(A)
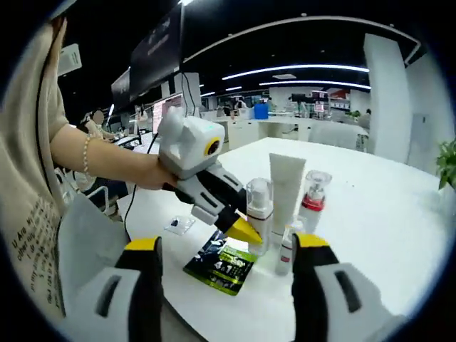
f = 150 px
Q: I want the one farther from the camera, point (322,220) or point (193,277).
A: point (322,220)
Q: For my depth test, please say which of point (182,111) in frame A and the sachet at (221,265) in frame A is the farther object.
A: the sachet at (221,265) in frame A
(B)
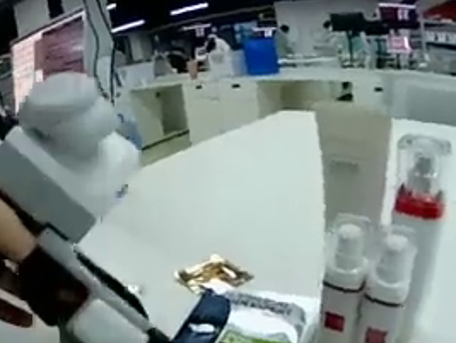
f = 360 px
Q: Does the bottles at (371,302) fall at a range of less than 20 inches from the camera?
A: yes
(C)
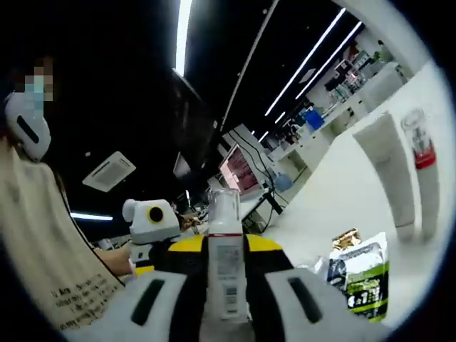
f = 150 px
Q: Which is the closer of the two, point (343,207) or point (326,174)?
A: point (343,207)
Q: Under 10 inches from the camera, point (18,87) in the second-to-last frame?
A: no
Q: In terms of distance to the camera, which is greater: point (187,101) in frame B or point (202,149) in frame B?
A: point (187,101) in frame B
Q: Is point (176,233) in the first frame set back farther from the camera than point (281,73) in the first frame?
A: no
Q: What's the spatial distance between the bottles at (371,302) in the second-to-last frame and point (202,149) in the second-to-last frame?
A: 28.2 inches
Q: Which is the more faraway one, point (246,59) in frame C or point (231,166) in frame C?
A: point (246,59) in frame C
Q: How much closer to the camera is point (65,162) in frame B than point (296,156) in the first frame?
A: 22.5 inches
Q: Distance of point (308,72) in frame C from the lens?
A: 160.5 inches
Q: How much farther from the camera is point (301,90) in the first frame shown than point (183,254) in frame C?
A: 187.8 inches
